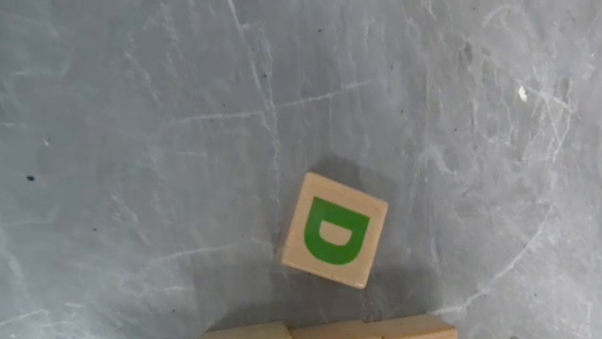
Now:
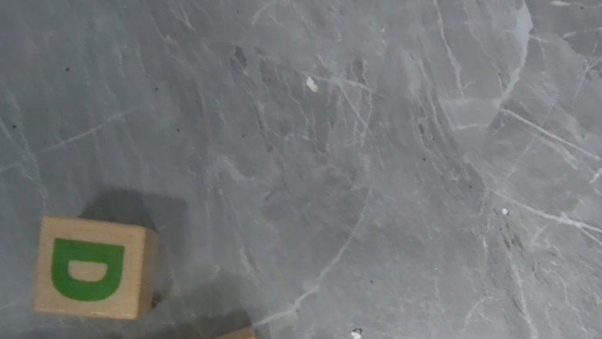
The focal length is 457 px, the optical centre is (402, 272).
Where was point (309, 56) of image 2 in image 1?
[526, 66]
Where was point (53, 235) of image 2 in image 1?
[313, 193]
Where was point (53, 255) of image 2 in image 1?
[309, 212]
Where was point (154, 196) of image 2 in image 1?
[370, 170]
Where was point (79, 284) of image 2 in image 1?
[326, 245]
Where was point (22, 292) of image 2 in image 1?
[241, 237]
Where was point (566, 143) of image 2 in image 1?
out of view
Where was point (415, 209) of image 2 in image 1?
[585, 233]
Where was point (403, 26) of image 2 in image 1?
out of view
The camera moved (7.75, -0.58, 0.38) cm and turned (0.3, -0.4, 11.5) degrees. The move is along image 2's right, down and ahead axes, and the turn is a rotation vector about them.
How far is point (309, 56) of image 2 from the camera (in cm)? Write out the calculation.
Match in image 1: (526, 66)
Lens distortion: small, but non-square pixels can throw off triangulation
Depth by eye ≈ 19.6 cm
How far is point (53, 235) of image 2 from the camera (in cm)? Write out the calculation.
Match in image 1: (313, 193)
Lens distortion: small
Corrected for the turn = (313, 193) rotated by (-0.3, 0.4, -11.5) degrees = (303, 215)
Parallax in x = 303 - 53 = 250 px
Pixels from centre = 303 - 402 = -99 px
Depth = (focal length · move right - pixels from centre · move ahead) / parallax = (457 · 7.75 - (-99) · 0.38) / 250 = (3541.75 - (-37.62)) / 250 = 3579.37 / 250 = 14.3 cm
